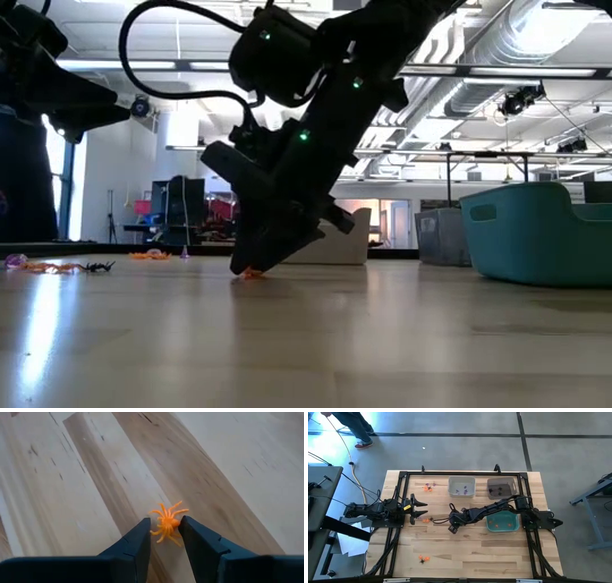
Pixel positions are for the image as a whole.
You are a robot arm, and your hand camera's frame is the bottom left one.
The planar move that aligns the end effector with the orange spider at pixel [166, 522] is 0.2 cm left and 0.1 cm up.
